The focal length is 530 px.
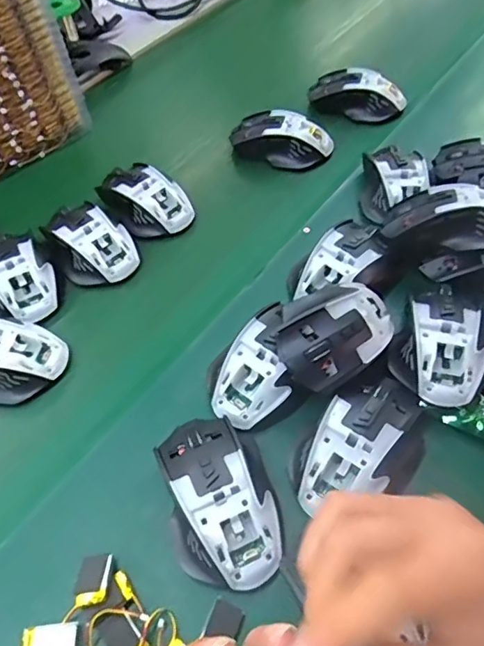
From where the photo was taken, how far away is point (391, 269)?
19.19 inches

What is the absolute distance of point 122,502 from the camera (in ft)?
1.29

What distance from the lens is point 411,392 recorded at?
403 mm

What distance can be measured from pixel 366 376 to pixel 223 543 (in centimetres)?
16.5

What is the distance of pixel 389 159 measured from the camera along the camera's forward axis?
550mm

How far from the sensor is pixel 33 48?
1.923 ft

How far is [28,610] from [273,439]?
20.1 centimetres

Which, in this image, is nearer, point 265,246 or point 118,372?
point 118,372

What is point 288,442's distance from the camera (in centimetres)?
40.0

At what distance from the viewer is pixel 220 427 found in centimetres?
39.3

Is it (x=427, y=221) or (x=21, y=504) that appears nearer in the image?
(x=21, y=504)

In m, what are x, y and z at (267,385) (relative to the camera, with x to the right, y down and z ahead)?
(0.019, 0.048, 0.402)

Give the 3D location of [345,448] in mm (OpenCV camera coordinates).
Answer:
(71, 86, 364)

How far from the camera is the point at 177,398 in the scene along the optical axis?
443mm

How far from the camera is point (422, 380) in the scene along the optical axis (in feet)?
1.31

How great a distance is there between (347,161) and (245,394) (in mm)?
358

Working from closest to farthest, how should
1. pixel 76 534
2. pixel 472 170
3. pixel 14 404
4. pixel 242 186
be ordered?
pixel 76 534 < pixel 14 404 < pixel 472 170 < pixel 242 186

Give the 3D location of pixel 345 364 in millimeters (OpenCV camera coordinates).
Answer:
(75, 30, 387)

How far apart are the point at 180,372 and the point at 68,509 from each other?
0.449ft

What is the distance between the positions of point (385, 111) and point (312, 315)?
0.39 metres

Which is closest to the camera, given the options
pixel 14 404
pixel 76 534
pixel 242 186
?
pixel 76 534

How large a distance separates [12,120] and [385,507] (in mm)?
591

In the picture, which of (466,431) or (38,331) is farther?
(38,331)
